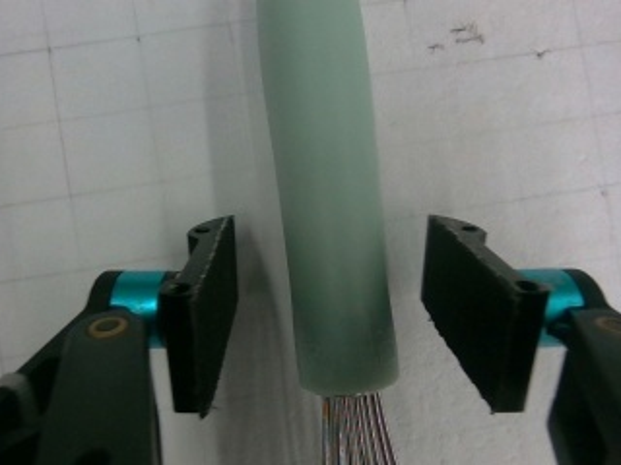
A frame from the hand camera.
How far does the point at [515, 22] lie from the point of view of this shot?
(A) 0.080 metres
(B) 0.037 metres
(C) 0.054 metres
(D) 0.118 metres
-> D
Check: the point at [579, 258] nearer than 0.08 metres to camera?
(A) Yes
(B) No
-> B
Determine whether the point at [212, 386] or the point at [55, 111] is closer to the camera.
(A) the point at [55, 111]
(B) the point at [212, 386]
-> B
